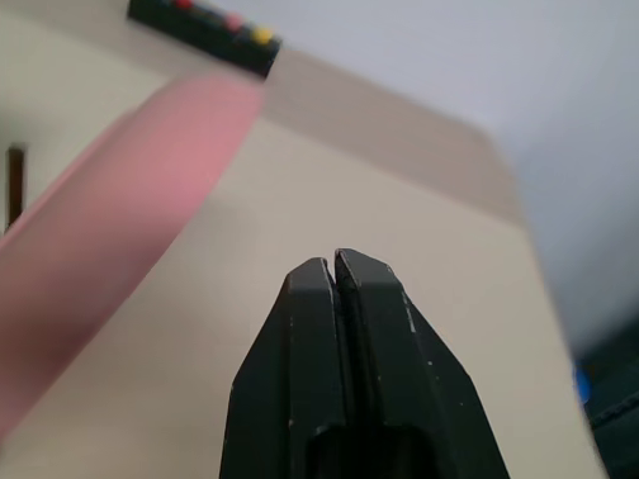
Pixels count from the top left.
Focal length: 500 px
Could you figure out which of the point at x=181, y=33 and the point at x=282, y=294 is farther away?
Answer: point at x=181, y=33
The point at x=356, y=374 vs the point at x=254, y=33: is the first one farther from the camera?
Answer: no
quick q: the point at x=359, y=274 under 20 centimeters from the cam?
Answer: yes
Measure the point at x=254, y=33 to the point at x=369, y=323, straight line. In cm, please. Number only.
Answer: 51.7
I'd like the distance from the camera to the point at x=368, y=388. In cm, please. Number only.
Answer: 6.4
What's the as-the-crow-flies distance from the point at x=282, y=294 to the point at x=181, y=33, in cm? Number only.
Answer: 50.8
